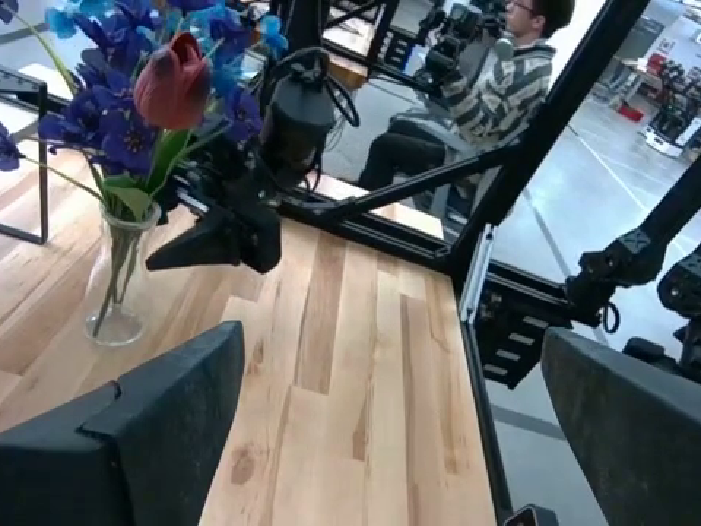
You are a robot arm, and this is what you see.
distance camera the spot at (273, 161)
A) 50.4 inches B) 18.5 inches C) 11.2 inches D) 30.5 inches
B

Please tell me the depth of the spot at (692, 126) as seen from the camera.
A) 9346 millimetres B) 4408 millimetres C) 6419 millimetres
B

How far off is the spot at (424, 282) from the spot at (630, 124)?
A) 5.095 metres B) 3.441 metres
A

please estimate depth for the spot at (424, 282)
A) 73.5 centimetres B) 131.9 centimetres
A

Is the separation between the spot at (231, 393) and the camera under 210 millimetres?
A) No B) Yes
B

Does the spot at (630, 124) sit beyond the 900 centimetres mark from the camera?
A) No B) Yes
A

